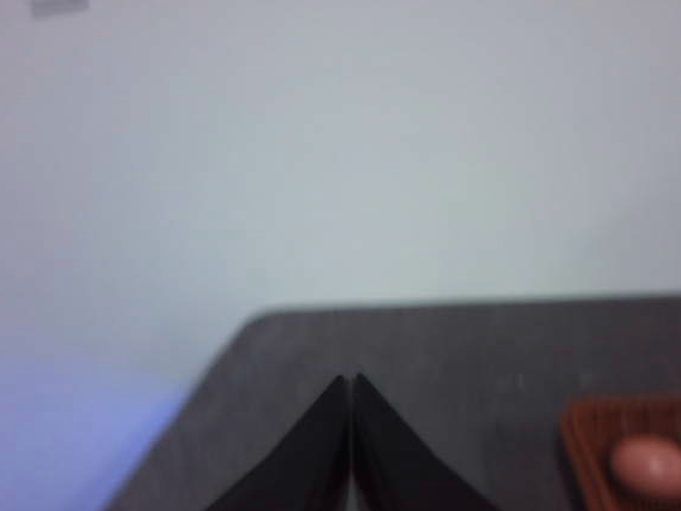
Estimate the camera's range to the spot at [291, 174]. About 75.4 cm from the camera.
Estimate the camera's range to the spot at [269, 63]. About 71.0 cm from the camera.
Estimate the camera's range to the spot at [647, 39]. About 64.2 cm from the camera.
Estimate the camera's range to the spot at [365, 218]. About 76.2 cm from the camera.
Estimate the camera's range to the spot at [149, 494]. About 50.5 cm from the camera.
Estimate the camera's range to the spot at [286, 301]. About 82.2 cm from the camera.
